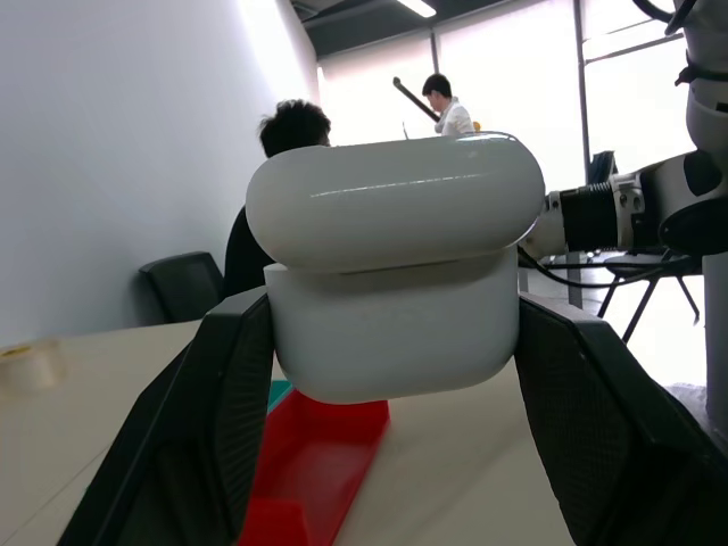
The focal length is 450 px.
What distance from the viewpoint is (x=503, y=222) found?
0.076m

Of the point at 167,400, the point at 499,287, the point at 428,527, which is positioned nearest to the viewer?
the point at 167,400

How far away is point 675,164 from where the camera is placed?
1.037 ft

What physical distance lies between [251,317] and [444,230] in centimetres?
3.7

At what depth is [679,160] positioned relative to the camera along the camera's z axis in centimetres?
31.4

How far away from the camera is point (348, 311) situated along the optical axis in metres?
0.086

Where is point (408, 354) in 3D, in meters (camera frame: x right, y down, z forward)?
(0.009, 0.016, 0.087)

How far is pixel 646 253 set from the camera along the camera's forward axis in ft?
1.254

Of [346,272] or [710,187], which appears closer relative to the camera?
[346,272]

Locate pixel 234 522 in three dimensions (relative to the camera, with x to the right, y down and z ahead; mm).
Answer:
(-19, 38, 69)

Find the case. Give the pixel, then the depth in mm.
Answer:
(394, 273), 85 mm

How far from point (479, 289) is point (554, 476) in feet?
0.115

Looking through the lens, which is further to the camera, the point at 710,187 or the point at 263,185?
the point at 710,187

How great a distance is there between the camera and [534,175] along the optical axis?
7.7cm

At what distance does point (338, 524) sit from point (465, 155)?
272 millimetres

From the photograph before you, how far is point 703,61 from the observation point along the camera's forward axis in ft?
0.855

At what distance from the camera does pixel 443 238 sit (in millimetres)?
76
